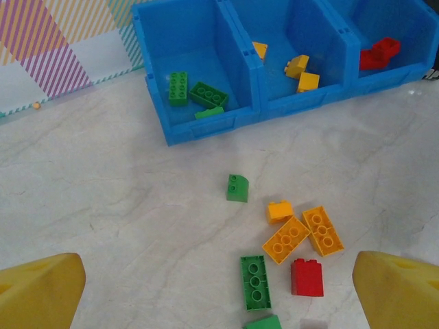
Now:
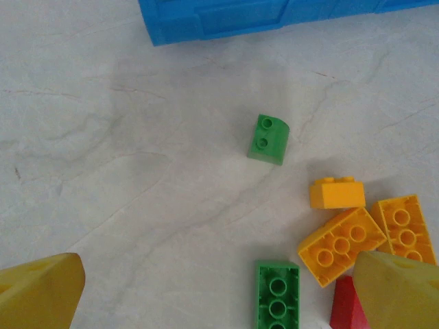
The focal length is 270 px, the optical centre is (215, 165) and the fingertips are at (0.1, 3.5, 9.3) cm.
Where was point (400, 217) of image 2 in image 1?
[316, 219]
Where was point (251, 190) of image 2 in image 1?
[232, 218]
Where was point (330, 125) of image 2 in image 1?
[271, 176]
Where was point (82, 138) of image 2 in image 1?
[129, 202]
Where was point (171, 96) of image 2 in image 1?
[180, 172]
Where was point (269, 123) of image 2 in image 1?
[235, 177]
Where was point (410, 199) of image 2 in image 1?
[319, 208]
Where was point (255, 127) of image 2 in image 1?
[229, 183]
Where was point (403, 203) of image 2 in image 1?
[316, 211]
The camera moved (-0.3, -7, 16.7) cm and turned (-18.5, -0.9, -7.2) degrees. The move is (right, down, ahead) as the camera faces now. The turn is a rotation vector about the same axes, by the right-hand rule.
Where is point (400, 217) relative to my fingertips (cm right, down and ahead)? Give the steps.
Match in image 1: (316, 219)
Lens distortion: small
With the camera's turn undone = (316, 219) rotated by (18.5, 0.9, 7.2) degrees = (317, 144)
Disparity in x = 317 - 400 = -83 px
Pixels from centre = 317 - 215 = 102 px
Depth = (focal length * move right - pixels from centre * move ahead) / disparity = (270 * (-0.3) - 102 * 16.7) / (-83) = (-81 - 1703.4) / (-83) = -1784.4 / (-83) = 21.5 cm
Right of the camera ~ 15.0 cm
Down from the camera ~ 4.2 cm
Offset = (right, down, depth) - fingertips = (15.0, 4.2, 21.5) - (0.1, 3.5, 9.3) = (14.9, 0.7, 12.2) cm
Between the fingers? no
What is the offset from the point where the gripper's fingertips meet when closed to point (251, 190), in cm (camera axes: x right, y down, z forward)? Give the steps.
Match in image 1: (232, 218)
Lens distortion: small
With the camera's turn undone = (232, 218) rotated by (18.5, 0.9, 7.2) degrees = (235, 132)
Disparity in y = 132 - 190 = -58 px
Pixels from centre = 132 - 165 = -33 px
Depth = (focal length * move down - pixels from centre * move ahead) / disparity = (270 * (-7) - (-33) * 16.7) / (-58) = (-1890 - (-551.1)) / (-58) = -1338.9 / (-58) = 23.1 cm
Right of the camera = (x - centre x) * depth / focal length = (251 - 215) * 23.1 / 270 = 3.1 cm
Down from the camera = (y - centre y) * depth / focal length = (190 - 165) * 23.1 / 270 = 2.1 cm
Offset = (right, down, depth) - fingertips = (3.1, 2.1, 23.1) - (0.1, 3.5, 9.3) = (3.0, -1.4, 13.8) cm
Between the fingers? no
